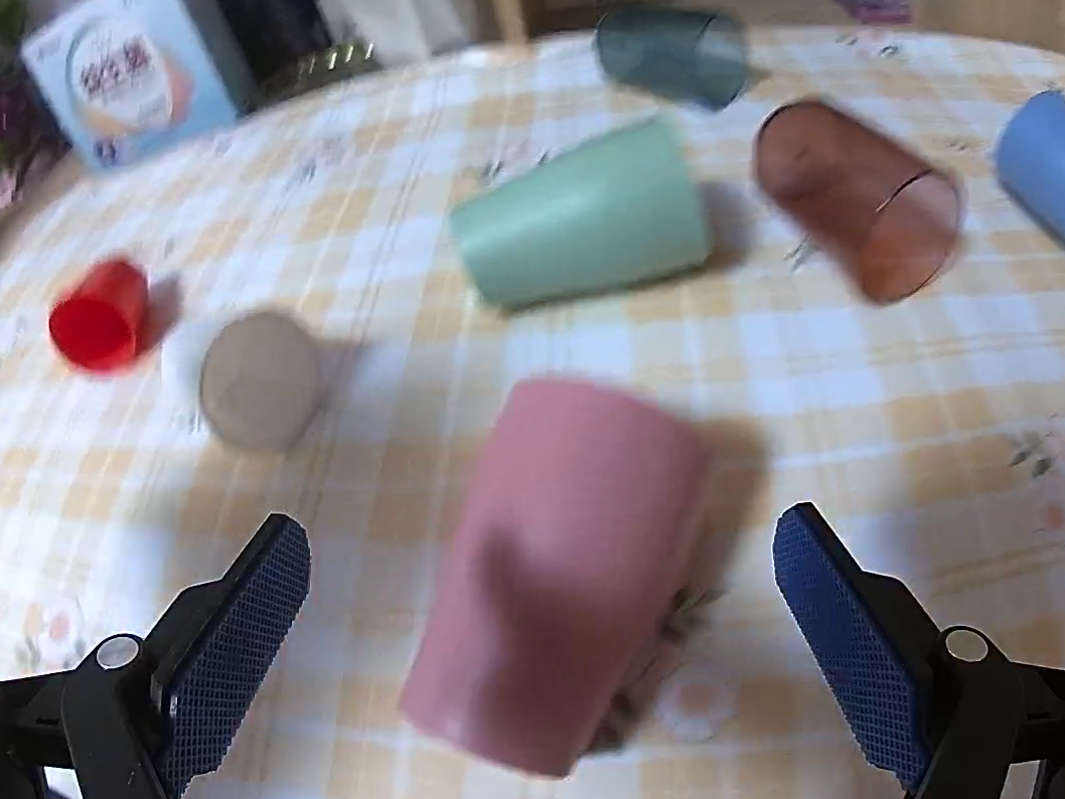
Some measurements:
direction to move the pink cup @ x=571, y=547 to reach the cloth @ x=1062, y=461, left or right: right
Horizontal move in the image needed to bring the cloth @ x=1062, y=461 to the mint-green cup @ x=609, y=215: left.
In image terms, the vertical direction the pink cup @ x=571, y=547 must move to reach the mint-green cup @ x=609, y=215 is up.
For the cloth @ x=1062, y=461 versus the mint-green cup @ x=609, y=215 in the camera frame, the vertical direction is down.
Pushing the pink cup @ x=571, y=547 to the mint-green cup @ x=609, y=215 moves it, in depth from the camera, farther
